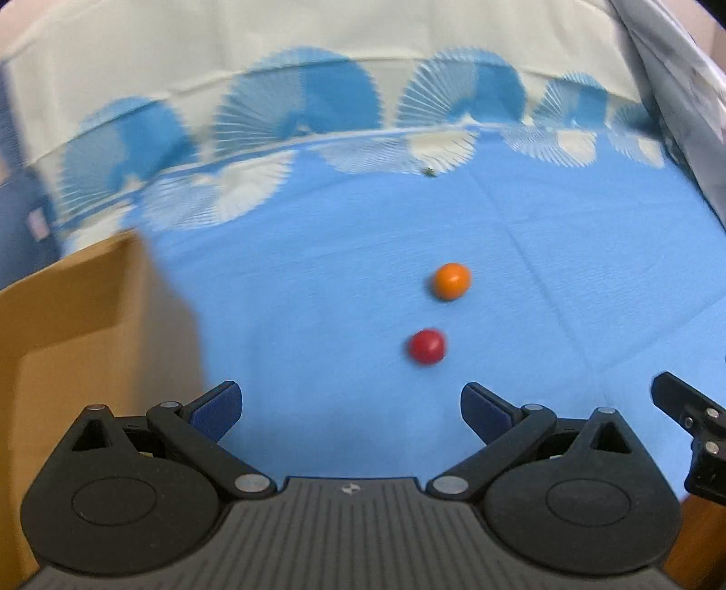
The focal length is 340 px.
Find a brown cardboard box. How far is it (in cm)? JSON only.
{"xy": [68, 327], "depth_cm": 27.0}
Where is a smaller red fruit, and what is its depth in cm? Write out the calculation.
Position in the image: (427, 346)
Edges: (406, 347), (446, 347)
Apparent size = 446 − 406 = 40 px
Real size ≈ 3.5 cm
Depth = focal length × real size / apparent size = 340 × 3.5 / 40 = 29.8 cm
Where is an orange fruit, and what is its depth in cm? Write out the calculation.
Position in the image: (450, 282)
Edges: (430, 282), (471, 282)
Apparent size = 471 − 430 = 41 px
Real size ≈ 4.0 cm
Depth = focal length × real size / apparent size = 340 × 4.0 / 41 = 33.2 cm
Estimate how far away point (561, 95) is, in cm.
50.2
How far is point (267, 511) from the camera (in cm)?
4.9
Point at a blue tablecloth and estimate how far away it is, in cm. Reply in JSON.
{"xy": [340, 282], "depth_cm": 34.3}
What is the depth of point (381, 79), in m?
0.45
